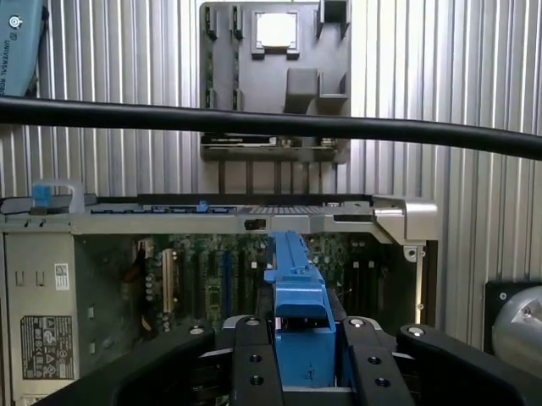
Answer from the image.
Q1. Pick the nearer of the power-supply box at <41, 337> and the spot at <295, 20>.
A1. It's the power-supply box at <41, 337>.

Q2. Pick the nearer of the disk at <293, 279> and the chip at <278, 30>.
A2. It's the disk.

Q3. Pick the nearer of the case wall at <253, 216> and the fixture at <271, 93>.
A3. It's the case wall.

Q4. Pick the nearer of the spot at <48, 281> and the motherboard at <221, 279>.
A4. It's the spot at <48, 281>.

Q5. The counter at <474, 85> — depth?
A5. Approximately 46.3 cm.

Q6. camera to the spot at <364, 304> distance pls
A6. I'd say 46.3 cm.

